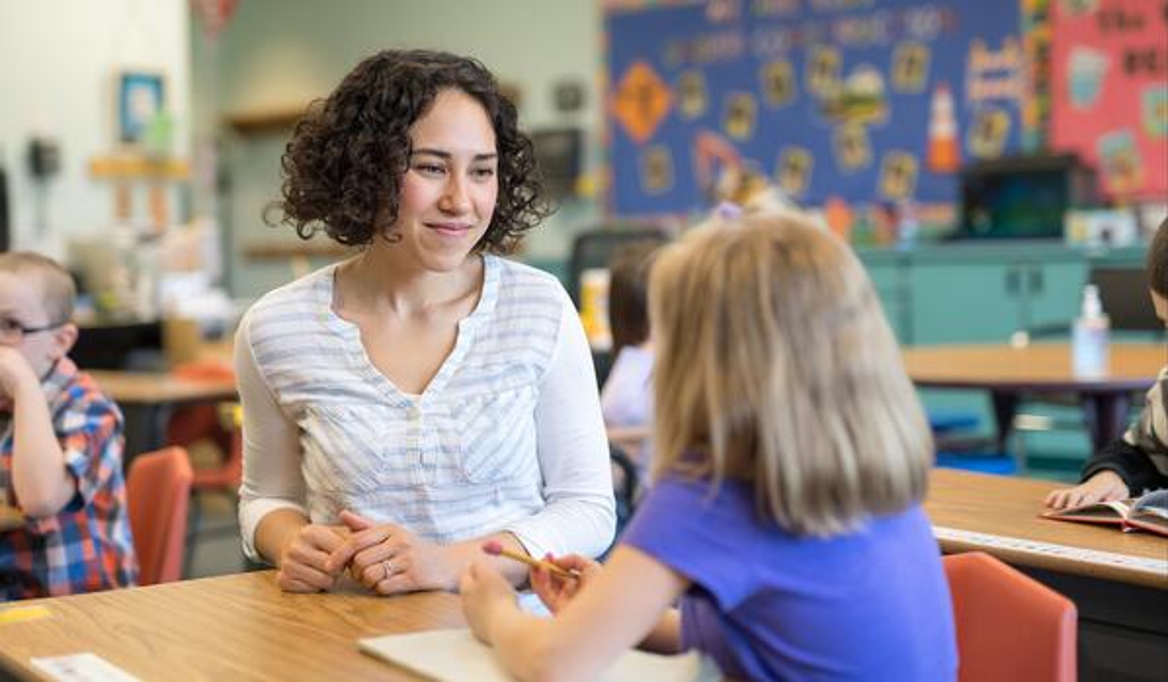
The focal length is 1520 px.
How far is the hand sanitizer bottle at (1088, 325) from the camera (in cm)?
368.2
